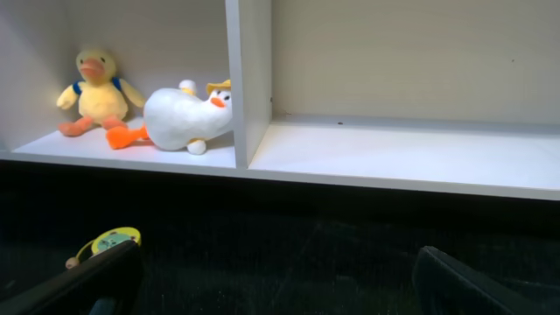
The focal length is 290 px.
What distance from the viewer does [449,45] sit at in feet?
1.365

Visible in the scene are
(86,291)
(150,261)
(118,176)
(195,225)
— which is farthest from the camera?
(118,176)

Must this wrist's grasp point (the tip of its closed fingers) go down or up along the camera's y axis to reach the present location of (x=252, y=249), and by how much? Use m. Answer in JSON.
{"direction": "down", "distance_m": 0.074}

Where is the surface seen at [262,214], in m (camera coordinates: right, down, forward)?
(-0.021, 0.075, 0.393)

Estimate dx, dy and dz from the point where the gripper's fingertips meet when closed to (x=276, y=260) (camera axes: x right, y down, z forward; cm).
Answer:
(-0.2, 8.1, 21.9)

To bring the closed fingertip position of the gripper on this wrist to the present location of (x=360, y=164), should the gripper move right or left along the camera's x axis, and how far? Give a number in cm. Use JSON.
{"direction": "right", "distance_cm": 9.5}

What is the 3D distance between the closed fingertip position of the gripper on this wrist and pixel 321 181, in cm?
22.4

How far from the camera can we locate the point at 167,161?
34.0 cm

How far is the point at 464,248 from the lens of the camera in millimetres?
332

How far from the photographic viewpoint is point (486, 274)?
0.299 meters

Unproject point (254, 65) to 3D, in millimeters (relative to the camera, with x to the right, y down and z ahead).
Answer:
(-28, -109, 329)

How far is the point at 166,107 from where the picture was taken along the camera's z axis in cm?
33.3

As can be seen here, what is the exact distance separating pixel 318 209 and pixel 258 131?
0.137 meters

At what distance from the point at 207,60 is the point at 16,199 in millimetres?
365

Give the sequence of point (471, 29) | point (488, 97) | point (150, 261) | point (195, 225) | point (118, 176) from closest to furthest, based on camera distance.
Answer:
point (150, 261) < point (195, 225) < point (471, 29) < point (488, 97) < point (118, 176)

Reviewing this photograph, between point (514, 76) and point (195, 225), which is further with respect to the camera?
point (514, 76)

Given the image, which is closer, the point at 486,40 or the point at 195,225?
the point at 195,225

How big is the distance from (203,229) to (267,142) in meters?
0.141

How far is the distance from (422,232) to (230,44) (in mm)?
314

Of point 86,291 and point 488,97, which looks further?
point 488,97

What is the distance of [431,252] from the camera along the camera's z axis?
9.0 cm

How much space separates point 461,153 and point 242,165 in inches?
10.83

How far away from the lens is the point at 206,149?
364mm

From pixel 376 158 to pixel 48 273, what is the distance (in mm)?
389

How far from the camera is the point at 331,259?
320 millimetres

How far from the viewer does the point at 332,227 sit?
36.8 centimetres

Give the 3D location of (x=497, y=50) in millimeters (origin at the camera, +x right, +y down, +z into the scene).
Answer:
(317, -159, 412)
